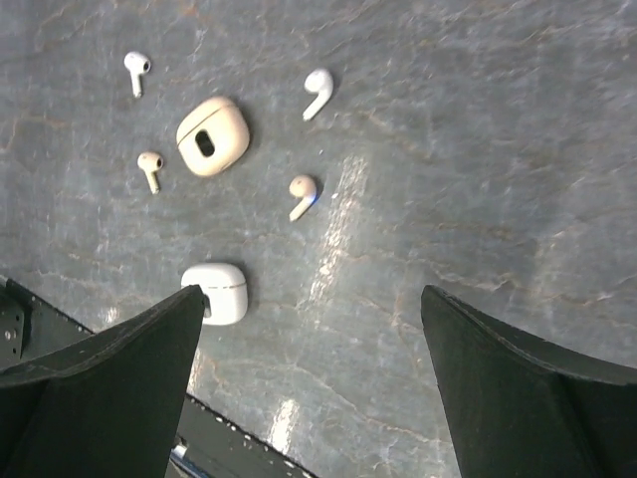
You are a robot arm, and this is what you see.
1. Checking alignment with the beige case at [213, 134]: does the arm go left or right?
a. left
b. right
a
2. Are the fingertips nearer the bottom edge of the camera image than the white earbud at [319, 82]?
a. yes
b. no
a
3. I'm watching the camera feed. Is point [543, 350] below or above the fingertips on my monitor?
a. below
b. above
a
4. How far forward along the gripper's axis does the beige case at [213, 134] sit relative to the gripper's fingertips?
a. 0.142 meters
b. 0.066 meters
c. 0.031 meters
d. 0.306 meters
a
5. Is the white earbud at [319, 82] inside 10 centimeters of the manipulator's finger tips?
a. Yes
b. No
b
